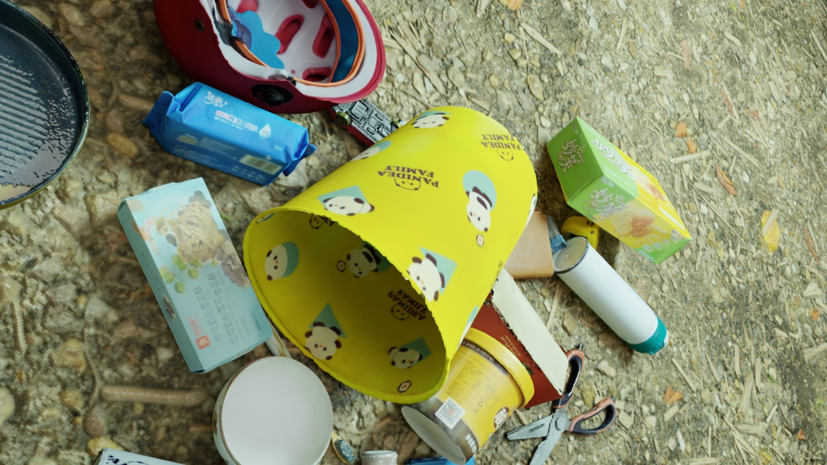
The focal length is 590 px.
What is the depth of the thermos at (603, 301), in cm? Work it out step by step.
Opposite edges: (553, 239), (658, 351)
Real span across the view ≈ 23.2 cm
Span in the image = √((658 − 553)² + (351 − 239)²) = 154 px
Depth = focal length × real span / span in the image = 590 × 23.2 / 154 = 88.9 cm
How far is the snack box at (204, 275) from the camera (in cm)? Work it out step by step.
Opposite edges: (153, 187), (235, 359)
Real span across the view ≈ 18.2 cm
Span in the image = √((235 − 153)² + (359 − 187)²) = 191 px
Depth = focal length × real span / span in the image = 590 × 18.2 / 191 = 56.2 cm
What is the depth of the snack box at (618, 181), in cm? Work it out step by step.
Opposite edges: (549, 140), (682, 247)
Real span across the view ≈ 26.0 cm
Span in the image = √((682 − 549)² + (247 − 140)²) = 171 px
Depth = focal length × real span / span in the image = 590 × 26.0 / 171 = 89.7 cm
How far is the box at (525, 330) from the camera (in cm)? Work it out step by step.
Opposite edges: (488, 295), (558, 399)
Real span across the view ≈ 15.8 cm
Span in the image = √((558 − 488)² + (399 − 295)²) = 125 px
Depth = focal length × real span / span in the image = 590 × 15.8 / 125 = 74.6 cm
